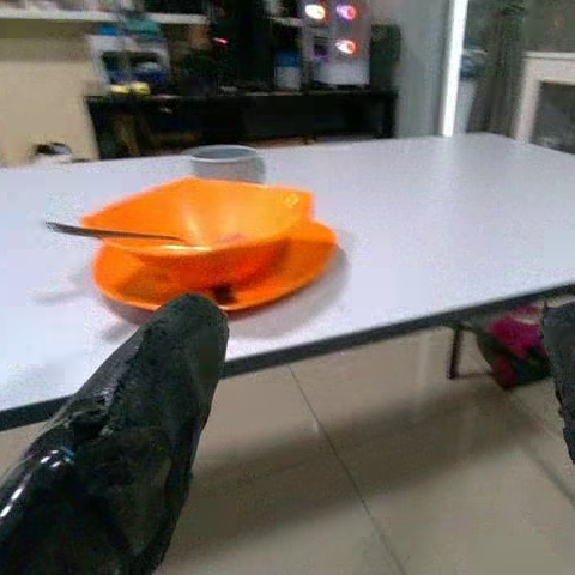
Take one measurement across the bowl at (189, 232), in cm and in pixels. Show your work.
True size ≈ 16.5 cm
Endpoints: (81, 222), (285, 241)
Size in pixels = √((285 - 81)² + (241 - 222)²) = 205 px
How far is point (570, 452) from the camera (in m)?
0.092
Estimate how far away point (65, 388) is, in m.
0.288
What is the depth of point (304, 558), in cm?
84.3
